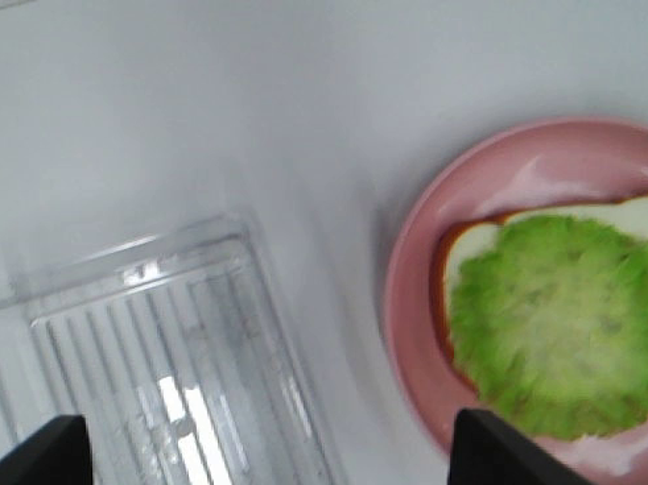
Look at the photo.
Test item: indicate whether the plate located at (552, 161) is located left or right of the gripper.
Right
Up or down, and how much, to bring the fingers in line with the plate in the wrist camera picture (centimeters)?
Up: 1.2 cm
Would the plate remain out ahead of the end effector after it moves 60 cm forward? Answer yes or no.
No
